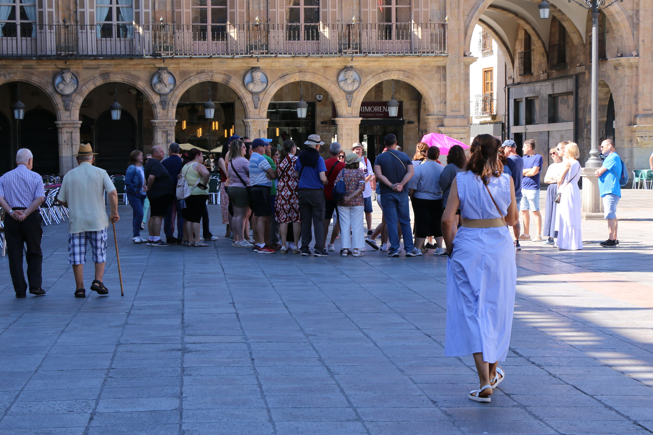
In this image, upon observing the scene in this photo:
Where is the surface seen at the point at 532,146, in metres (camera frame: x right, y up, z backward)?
(3.28, 1.13, -13.38)

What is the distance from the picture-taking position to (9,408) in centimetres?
485

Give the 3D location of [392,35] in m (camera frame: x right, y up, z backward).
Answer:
(2.26, 6.21, -28.52)

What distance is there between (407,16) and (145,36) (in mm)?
8897

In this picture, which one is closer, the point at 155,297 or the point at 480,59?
the point at 155,297

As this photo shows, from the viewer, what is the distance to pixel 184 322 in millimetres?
7374

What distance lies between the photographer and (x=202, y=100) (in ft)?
101

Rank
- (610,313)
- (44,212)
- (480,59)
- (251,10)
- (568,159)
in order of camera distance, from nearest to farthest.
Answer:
(610,313)
(568,159)
(44,212)
(251,10)
(480,59)

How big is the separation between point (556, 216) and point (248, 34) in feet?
57.1

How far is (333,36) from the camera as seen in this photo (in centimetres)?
2837

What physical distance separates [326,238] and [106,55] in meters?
17.0

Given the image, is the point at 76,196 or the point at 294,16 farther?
the point at 294,16

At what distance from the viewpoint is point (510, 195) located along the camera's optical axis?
5330mm

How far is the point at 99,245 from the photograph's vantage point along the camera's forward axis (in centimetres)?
882

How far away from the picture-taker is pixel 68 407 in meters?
4.85

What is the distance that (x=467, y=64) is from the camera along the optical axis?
2893cm

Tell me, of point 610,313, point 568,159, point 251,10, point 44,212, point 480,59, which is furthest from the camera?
point 480,59

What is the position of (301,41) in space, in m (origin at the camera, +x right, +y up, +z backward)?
(-0.84, 6.00, -28.37)

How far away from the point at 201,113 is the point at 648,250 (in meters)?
21.0

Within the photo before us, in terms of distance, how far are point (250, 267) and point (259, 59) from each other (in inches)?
708

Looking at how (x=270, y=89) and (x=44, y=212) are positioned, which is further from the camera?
(x=270, y=89)

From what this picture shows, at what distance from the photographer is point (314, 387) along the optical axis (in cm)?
529

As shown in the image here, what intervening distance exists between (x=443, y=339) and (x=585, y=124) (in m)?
27.7
